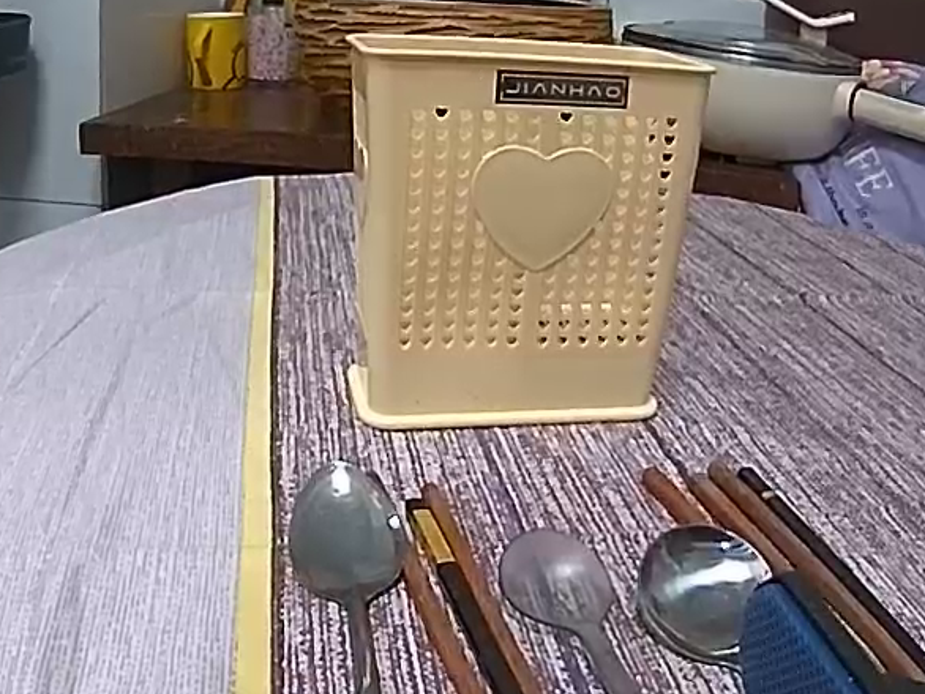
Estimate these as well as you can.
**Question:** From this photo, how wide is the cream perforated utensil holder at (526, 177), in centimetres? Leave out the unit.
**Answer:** 13.4

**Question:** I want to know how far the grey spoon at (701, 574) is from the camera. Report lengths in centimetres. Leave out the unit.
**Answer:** 26.9

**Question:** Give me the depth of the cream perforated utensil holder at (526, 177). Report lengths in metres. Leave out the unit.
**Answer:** 0.365

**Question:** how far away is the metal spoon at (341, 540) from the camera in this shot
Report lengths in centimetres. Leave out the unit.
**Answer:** 29.7

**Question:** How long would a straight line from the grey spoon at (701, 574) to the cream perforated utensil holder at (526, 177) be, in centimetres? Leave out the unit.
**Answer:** 16.6

